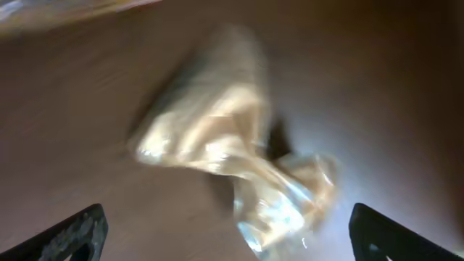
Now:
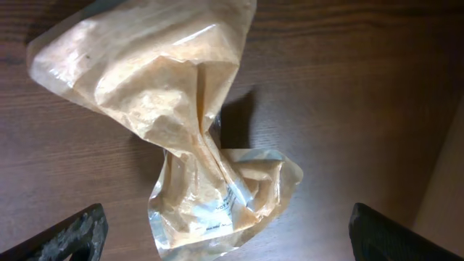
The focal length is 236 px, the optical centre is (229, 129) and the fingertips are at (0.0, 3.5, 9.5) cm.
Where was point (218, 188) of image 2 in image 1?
[279, 190]
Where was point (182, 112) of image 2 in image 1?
[234, 147]
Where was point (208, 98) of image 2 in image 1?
[248, 132]
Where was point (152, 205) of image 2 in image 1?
[238, 218]
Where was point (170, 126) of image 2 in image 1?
[230, 159]
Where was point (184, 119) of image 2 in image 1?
[237, 151]
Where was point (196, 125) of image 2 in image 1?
[246, 152]
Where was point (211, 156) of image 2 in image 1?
[265, 169]
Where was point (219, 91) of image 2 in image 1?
[252, 125]
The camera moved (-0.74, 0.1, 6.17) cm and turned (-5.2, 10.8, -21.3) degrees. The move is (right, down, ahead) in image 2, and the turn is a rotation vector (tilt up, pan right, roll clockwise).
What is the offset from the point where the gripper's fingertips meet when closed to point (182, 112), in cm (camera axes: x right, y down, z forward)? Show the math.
Match in image 1: (234, 147)
Lens distortion: small
With the camera's turn undone = (234, 147) rotated by (5.2, -10.8, 21.3) degrees = (187, 118)
Parallax in y = 118 - 112 = 6 px, too small to triangulate
Estimated depth ~ 14.5 cm
Right of the camera = (x - centre x) * depth / focal length = (182 - 229) * 14.5 / 236 = -2.9 cm
Down from the camera = (y - centre y) * depth / focal length = (112 - 129) * 14.5 / 236 = -1.0 cm
From the fingertips = (right, down, depth) - fingertips = (-2.9, -1.0, 14.5) - (0.0, 3.5, 9.5) = (-2.9, -4.5, 5.0) cm
If I closed now, would that point be between the fingertips? no
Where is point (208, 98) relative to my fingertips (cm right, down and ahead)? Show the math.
Match in image 1: (248, 132)
Lens distortion: small
With the camera's turn undone = (248, 132) rotated by (5.2, -10.8, 21.3) degrees = (206, 109)
Parallax in y = 109 - 98 = 11 px
Pixels from centre = 109 - 129 = -20 px
Depth = (focal length * move down - pixels from centre * move ahead) / parallax = (236 * 0.1 - (-20) * 6.17) / 11 = (23.6 - (-123.4)) / 11 = 147 / 11 = 13.4 cm
Right of the camera = (x - centre x) * depth / focal length = (208 - 229) * 13.4 / 236 = -1.2 cm
Down from the camera = (y - centre y) * depth / focal length = (98 - 129) * 13.4 / 236 = -1.8 cm
From the fingertips = (right, down, depth) - fingertips = (-1.2, -1.8, 13.4) - (0.0, 3.5, 9.5) = (-1.2, -5.3, 3.9) cm
If I closed now, would that point be between the fingertips? no
